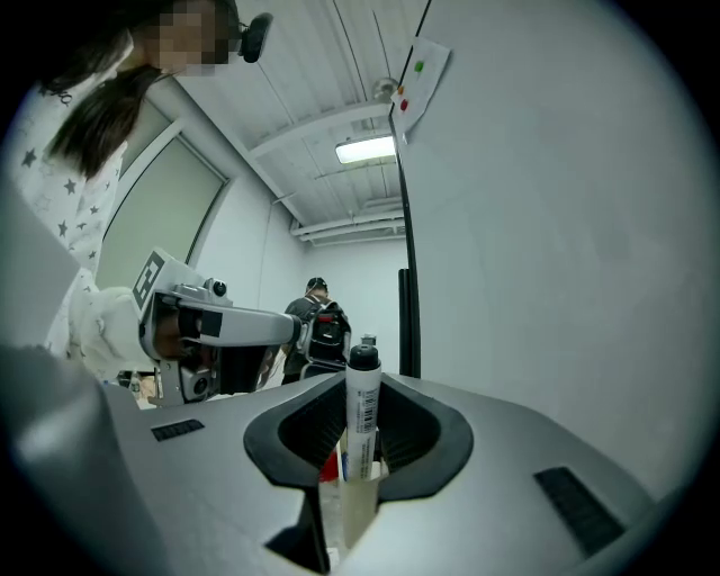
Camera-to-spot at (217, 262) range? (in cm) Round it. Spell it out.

one hundred twenty-nine centimetres

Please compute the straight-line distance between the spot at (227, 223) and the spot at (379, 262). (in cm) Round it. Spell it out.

one hundred seventy-nine centimetres

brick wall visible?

no

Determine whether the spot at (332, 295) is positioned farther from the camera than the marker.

yes

